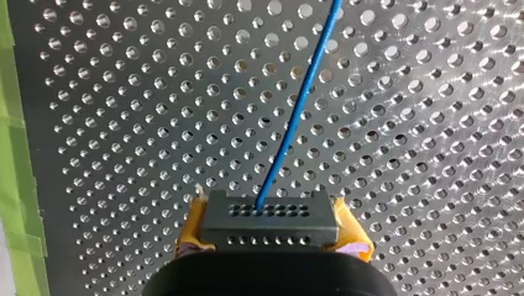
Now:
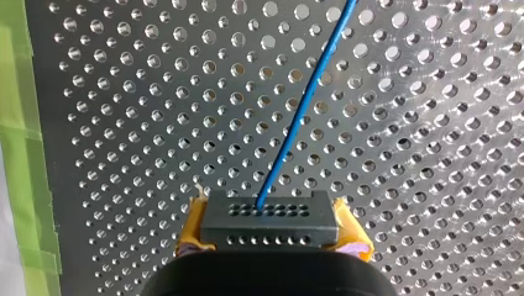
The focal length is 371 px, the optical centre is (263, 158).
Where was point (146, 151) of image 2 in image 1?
[126, 139]
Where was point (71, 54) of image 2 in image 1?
[51, 45]
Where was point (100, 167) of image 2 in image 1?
[82, 154]
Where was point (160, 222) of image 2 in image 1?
[141, 208]
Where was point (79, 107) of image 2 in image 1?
[61, 96]
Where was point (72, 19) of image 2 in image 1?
[52, 10]
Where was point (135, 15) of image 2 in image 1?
[114, 7]
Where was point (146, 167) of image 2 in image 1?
[127, 154]
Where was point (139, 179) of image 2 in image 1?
[119, 166]
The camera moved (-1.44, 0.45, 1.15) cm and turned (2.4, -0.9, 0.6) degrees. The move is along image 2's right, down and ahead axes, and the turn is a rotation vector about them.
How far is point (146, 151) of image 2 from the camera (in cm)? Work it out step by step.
Same point in image 1: (126, 139)
Lens distortion: small
Without the rotation = (126, 139) rotated by (-2.4, 0.9, -0.6) degrees = (133, 156)
Shift in x = 133 - 146 = -13 px
Pixels from centre = 133 - 263 = -130 px
Depth = (focal length * move right - pixels from centre * move ahead) / shift = (371 * (-1.44) - (-130) * 1.15) / (-13) = (-534.24 - (-149.5)) / (-13) = -384.74 / (-13) = 29.6 cm
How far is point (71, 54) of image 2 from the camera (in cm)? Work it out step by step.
Same point in image 1: (51, 45)
Lens distortion: small
Without the rotation = (51, 45) rotated by (-2.4, 0.9, -0.6) degrees = (60, 65)
Shift in x = 60 - 71 = -11 px
Pixels from centre = 60 - 263 = -203 px
Depth = (focal length * move right - pixels from centre * move ahead) / shift = (371 * (-1.44) - (-203) * 1.15) / (-11) = (-534.24 - (-233.45)) / (-11) = -300.79 / (-11) = 27.3 cm
